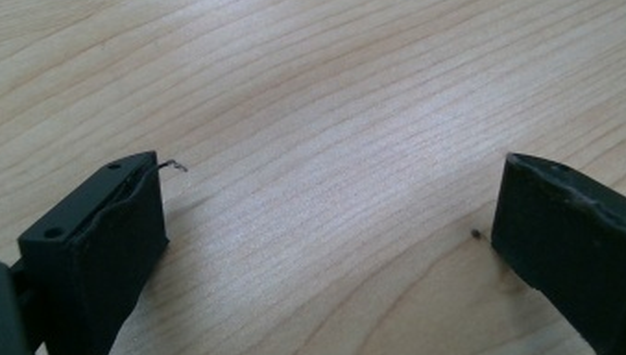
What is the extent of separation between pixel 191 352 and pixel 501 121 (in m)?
0.104

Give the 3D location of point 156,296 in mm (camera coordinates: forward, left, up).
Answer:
(94, 38, -29)

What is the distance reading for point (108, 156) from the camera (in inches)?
4.29

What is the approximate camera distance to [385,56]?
0.421 feet

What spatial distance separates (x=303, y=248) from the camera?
0.101 meters

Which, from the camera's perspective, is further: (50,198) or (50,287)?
(50,198)

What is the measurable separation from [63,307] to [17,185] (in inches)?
2.41

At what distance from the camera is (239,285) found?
0.097m

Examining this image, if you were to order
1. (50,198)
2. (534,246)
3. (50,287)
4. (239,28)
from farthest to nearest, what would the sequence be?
1. (239,28)
2. (50,198)
3. (534,246)
4. (50,287)

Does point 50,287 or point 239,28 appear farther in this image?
point 239,28

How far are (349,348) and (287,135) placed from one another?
0.189 ft

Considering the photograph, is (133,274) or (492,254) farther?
(492,254)

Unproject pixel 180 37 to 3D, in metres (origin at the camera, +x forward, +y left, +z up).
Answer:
(0.128, 0.044, 0.046)

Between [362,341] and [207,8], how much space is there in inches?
4.48

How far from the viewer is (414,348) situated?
0.093 metres

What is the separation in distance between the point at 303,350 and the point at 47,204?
3.01 inches

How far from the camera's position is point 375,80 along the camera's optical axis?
0.124 m

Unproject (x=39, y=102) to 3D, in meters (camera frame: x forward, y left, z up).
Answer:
(0.115, 0.083, 0.023)

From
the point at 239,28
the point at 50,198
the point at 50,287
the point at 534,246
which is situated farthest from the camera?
the point at 239,28

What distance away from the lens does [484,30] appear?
0.135 metres

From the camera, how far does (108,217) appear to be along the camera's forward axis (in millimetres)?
67

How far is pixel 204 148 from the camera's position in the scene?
0.366ft

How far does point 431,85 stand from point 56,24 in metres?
0.124
